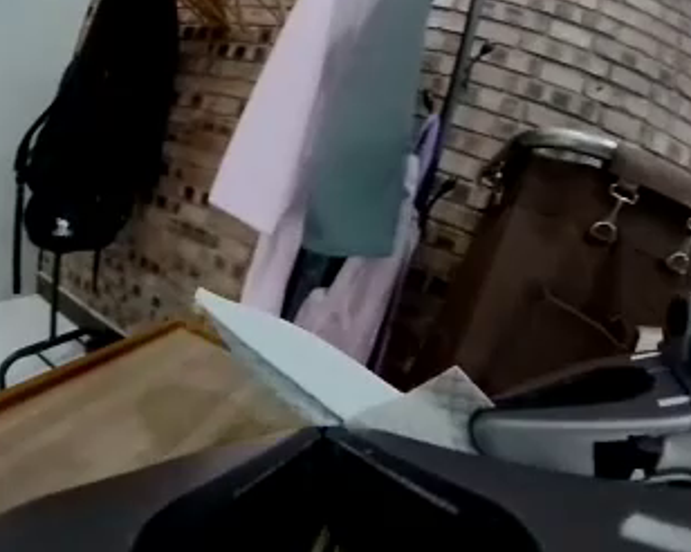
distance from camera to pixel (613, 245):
33.8cm
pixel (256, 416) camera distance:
36.7cm
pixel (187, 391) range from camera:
36.4cm
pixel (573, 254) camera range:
35.9cm
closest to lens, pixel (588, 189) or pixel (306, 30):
pixel (588, 189)
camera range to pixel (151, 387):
34.4cm
